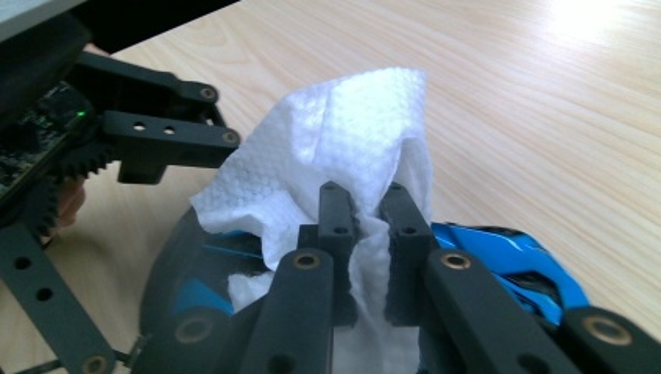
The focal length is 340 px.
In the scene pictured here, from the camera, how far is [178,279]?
11.8 cm

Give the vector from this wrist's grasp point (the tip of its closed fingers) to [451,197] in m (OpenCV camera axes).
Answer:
(0.049, -0.001, 0.049)

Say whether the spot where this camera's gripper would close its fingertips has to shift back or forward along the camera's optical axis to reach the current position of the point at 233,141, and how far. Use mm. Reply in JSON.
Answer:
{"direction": "forward", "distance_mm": 26}

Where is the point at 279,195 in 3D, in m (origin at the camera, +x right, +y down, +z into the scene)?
(-0.015, 0.003, 0.103)

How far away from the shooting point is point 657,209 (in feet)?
0.472

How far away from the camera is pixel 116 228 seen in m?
0.177

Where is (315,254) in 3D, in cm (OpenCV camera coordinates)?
(-0.3, 1.4, 6.9)

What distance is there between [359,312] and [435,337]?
0.018 meters

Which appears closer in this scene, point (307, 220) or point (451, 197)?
point (307, 220)

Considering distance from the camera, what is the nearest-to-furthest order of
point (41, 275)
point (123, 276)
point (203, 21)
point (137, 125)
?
point (41, 275) < point (137, 125) < point (123, 276) < point (203, 21)

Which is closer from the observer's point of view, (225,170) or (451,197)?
(225,170)

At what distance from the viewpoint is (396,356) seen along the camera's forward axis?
0.080 meters

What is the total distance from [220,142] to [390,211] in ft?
0.274

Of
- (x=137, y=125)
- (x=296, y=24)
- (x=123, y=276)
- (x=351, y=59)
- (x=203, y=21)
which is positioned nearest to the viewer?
(x=137, y=125)

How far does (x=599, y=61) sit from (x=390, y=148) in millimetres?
211

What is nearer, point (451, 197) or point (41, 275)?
point (41, 275)

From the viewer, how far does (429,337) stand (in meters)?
0.069

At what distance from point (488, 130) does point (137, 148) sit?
0.170m

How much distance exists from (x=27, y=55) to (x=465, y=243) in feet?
0.423

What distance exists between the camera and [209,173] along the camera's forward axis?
19.3 centimetres

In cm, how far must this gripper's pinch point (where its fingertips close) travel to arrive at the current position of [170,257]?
7.0

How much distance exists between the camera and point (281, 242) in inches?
3.71

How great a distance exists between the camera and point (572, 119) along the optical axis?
0.182 m

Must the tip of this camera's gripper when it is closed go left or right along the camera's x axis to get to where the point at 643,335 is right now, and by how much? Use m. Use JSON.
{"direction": "right", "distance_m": 0.038}

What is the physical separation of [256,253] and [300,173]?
0.028m

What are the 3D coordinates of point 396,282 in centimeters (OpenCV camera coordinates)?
(1.4, 2.1, 7.3)

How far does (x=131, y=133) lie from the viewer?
116 millimetres
